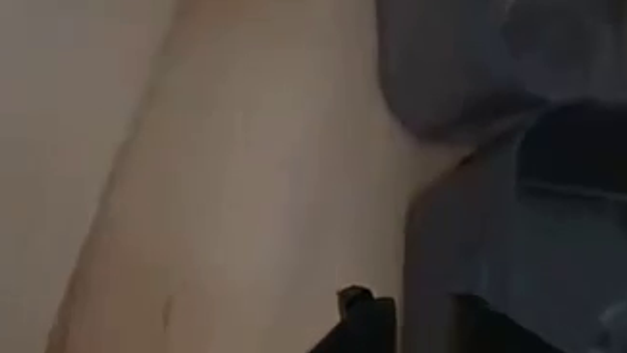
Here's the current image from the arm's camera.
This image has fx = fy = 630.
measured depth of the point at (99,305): 21 cm
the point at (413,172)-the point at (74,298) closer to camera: The point at (74,298)
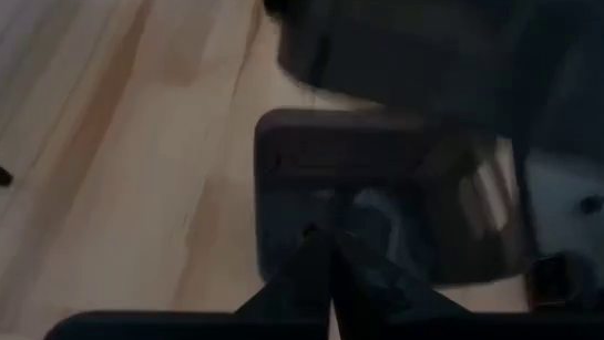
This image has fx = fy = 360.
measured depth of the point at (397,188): 38 cm
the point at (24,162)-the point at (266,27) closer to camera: The point at (24,162)
